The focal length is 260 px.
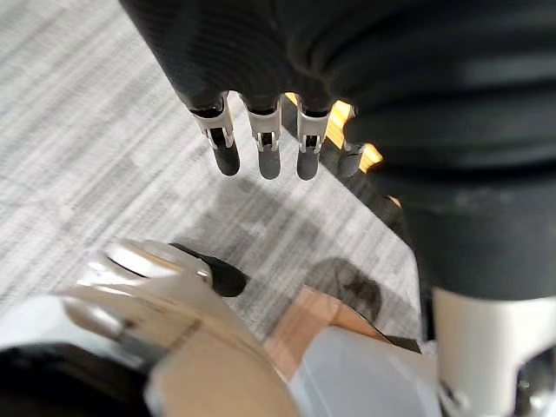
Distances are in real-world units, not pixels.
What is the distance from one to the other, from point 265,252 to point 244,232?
0.062m

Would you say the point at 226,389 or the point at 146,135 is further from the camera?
the point at 146,135

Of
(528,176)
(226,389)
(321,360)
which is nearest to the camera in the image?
(528,176)

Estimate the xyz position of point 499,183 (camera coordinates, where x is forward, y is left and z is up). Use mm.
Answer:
(47, -38, 6)

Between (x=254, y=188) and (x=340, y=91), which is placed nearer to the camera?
(x=340, y=91)

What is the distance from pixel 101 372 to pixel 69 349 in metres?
0.018

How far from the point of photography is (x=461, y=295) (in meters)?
0.062

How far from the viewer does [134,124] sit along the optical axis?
0.511 metres

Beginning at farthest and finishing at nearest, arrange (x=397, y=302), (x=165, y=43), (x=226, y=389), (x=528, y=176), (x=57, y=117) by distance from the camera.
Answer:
(x=397, y=302) → (x=57, y=117) → (x=226, y=389) → (x=165, y=43) → (x=528, y=176)

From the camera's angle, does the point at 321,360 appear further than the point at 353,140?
Yes

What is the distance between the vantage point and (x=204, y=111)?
12.3 centimetres

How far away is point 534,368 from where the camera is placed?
6.0 cm

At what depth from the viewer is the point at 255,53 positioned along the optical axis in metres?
0.073

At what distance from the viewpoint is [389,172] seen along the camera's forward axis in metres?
0.063

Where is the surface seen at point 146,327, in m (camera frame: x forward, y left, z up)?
(0.129, 0.069, -0.054)

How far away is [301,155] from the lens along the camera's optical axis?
7.11 inches

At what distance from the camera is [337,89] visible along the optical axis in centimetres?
6.4

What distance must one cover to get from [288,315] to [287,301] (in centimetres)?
3.1

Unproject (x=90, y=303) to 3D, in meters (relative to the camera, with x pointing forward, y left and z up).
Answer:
(0.131, 0.098, -0.043)

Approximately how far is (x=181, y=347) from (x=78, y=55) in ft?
2.066

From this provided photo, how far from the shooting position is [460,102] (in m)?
0.045

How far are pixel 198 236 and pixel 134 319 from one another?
40.7cm
